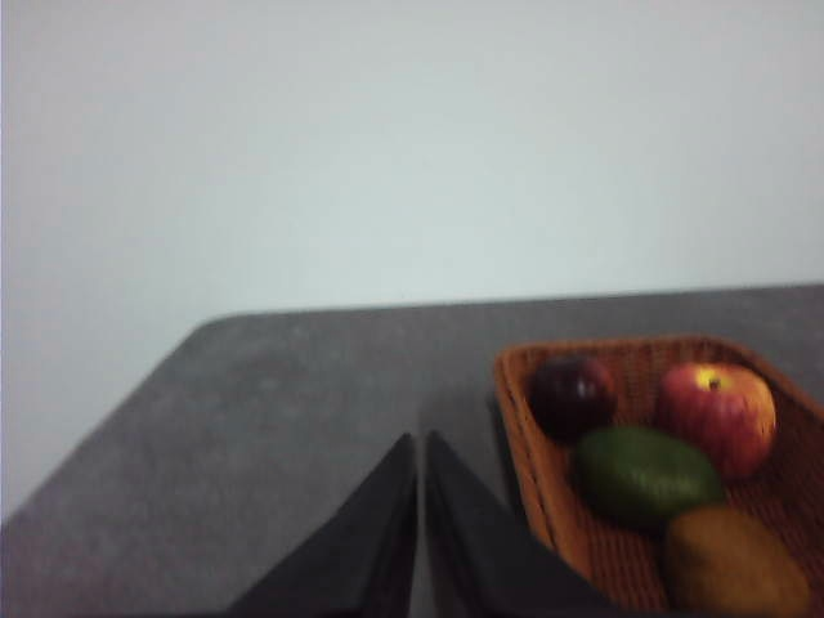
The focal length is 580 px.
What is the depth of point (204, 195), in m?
0.70
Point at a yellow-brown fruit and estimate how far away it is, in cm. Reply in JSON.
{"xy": [729, 560], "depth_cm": 25.9}
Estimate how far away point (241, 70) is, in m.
0.65
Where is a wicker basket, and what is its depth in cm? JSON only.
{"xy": [541, 477], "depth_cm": 31.4}
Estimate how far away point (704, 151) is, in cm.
70.9
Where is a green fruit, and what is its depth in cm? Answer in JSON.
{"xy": [643, 474], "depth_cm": 32.3}
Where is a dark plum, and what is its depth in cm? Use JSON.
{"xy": [573, 394], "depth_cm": 40.6}
